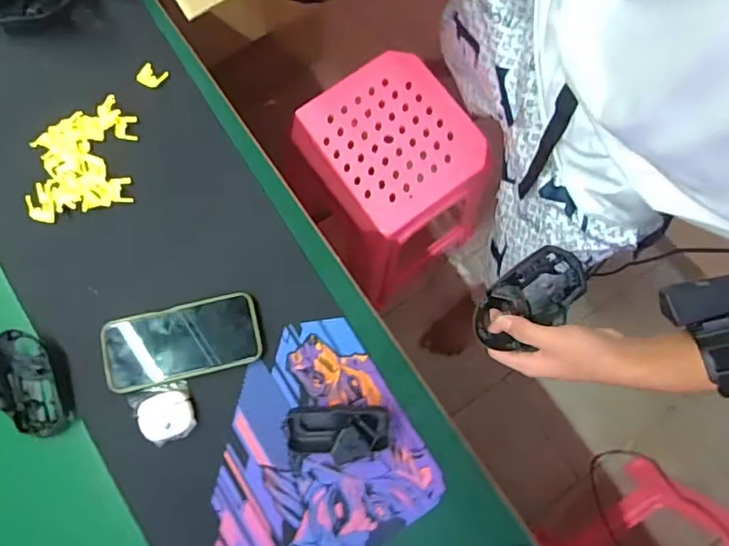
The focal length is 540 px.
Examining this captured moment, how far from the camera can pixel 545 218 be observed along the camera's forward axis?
71.9cm

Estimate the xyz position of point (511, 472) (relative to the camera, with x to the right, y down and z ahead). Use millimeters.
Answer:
(346, 470, 1269)

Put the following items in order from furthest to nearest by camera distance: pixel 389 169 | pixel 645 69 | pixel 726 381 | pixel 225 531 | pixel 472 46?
pixel 389 169
pixel 472 46
pixel 225 531
pixel 726 381
pixel 645 69

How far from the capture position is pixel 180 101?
74.2cm

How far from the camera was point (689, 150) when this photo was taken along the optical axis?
38.0 centimetres

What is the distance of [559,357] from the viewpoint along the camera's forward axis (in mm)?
493

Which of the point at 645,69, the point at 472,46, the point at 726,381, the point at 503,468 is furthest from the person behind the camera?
the point at 503,468

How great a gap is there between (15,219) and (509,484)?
1118mm

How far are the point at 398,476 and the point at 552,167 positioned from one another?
0.417m

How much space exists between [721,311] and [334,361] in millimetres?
373

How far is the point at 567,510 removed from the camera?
1.228m

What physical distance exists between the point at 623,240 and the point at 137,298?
24.81 inches

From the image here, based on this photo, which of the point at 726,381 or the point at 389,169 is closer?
the point at 726,381

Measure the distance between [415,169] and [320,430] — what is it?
52.5 cm

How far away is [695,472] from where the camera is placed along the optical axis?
4.224 ft

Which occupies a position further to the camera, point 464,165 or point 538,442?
point 538,442

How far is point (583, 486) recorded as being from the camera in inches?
50.34

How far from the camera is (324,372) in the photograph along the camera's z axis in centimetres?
60.2

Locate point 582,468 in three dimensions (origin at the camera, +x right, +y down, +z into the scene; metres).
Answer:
(0.531, 0.475, 1.310)

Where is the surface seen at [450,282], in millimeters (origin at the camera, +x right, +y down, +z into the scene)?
(223, 25, 1396)

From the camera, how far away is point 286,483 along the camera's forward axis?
0.575m

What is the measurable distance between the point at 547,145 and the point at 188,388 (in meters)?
0.494

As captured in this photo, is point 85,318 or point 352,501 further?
point 85,318
